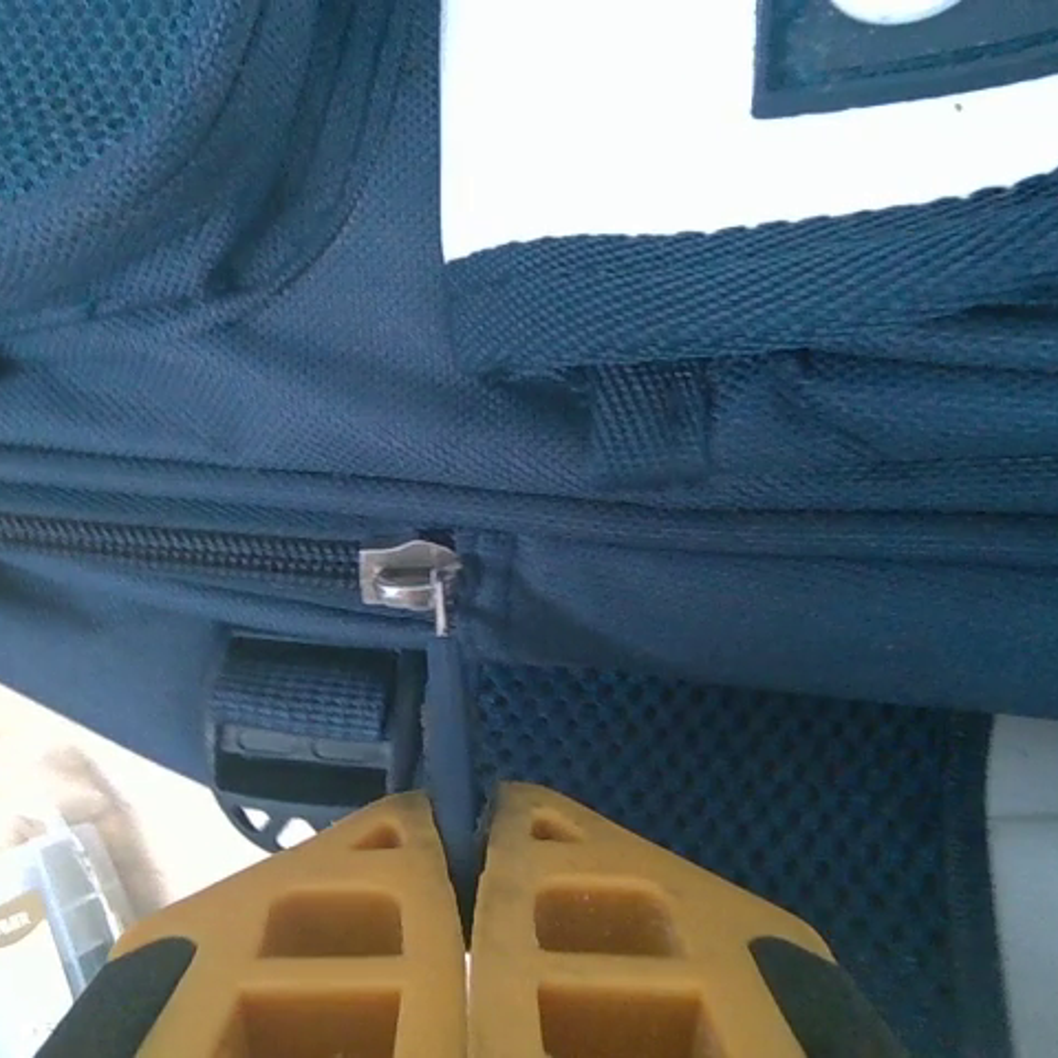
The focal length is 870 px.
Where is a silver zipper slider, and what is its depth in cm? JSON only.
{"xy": [415, 578], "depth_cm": 11.2}
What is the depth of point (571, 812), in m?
0.086
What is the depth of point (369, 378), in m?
0.106
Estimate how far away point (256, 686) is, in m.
0.126
